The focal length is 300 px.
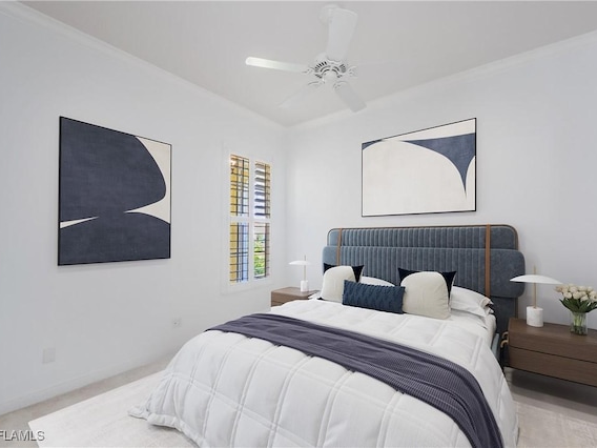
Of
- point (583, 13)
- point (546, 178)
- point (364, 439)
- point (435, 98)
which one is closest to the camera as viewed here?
point (364, 439)

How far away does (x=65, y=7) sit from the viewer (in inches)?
89.6

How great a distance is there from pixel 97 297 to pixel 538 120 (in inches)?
168

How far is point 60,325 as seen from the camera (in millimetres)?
2462

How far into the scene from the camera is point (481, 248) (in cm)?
286

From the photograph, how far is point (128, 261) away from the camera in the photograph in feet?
9.51

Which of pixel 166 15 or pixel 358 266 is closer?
pixel 166 15

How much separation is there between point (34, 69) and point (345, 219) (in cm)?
329

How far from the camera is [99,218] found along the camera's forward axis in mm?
2667

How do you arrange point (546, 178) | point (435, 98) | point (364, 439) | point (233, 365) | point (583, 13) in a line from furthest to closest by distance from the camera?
point (435, 98) → point (546, 178) → point (583, 13) → point (233, 365) → point (364, 439)

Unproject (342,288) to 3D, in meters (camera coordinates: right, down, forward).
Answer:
(0.43, 0.63, 2.93)

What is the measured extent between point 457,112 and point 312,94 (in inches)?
62.9

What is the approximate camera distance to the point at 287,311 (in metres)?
2.54

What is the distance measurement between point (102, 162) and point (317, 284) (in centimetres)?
286

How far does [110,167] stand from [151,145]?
1.57ft

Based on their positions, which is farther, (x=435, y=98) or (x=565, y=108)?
(x=435, y=98)

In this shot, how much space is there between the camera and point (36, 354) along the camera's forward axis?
2.34m

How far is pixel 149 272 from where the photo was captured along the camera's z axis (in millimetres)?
3074

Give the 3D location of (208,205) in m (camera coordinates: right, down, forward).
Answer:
(-1.07, -0.22, 3.64)

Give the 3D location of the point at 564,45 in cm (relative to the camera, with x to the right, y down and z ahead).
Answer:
(233, -155, 255)

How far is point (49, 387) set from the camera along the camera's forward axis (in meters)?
2.39

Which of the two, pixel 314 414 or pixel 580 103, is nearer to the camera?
pixel 314 414

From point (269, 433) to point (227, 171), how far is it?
301 cm
